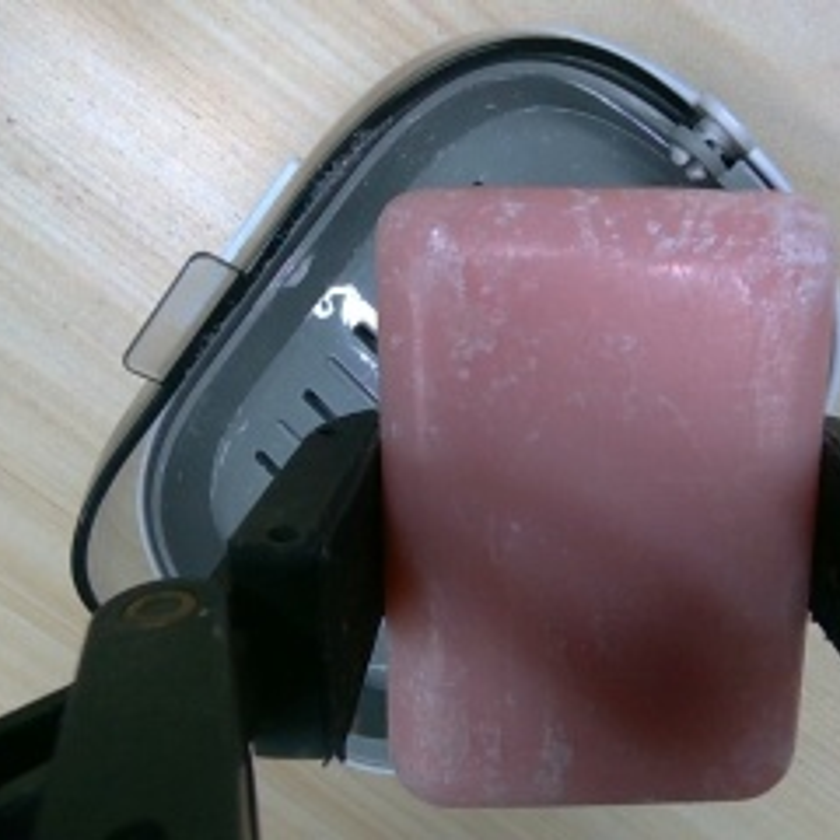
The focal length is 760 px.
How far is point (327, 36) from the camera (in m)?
0.147
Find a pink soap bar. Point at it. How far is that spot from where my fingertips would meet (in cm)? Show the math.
Where the fingertips would meet: pixel (583, 463), depth ≈ 11.2 cm
Pink soap bar: pixel (603, 320), depth ≈ 7.7 cm
Forward = object depth - fingertip depth = 7.7 - 11.2 = -3.5 cm
Right of the fingertips ≈ -0.1 cm
Down from the fingertips ≈ -1.7 cm
Straight-line distance = √(forward² + right² + down²) = √((-3.5)² + (-0.1)² + (-1.7)²) = 3.9 cm
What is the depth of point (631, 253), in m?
0.076
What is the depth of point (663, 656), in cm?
8.6
